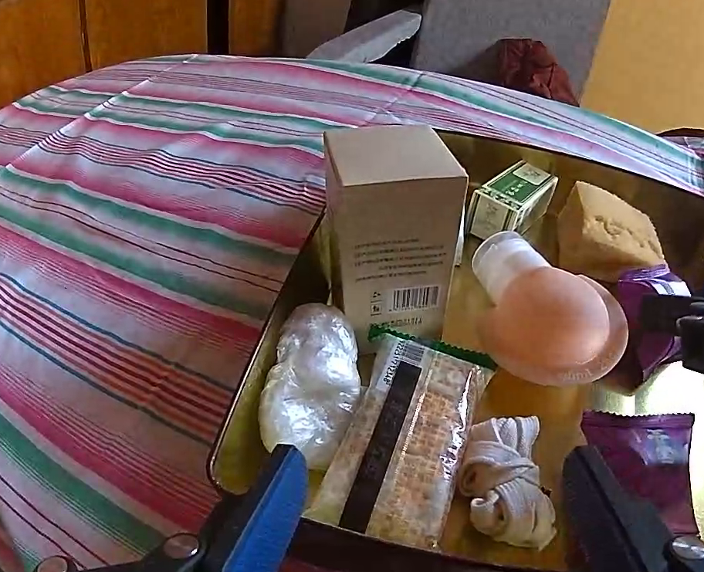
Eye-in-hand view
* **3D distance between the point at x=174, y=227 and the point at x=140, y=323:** 9.0 cm
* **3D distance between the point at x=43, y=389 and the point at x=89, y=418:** 4.0 cm
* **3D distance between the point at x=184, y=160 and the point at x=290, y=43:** 119.3 cm
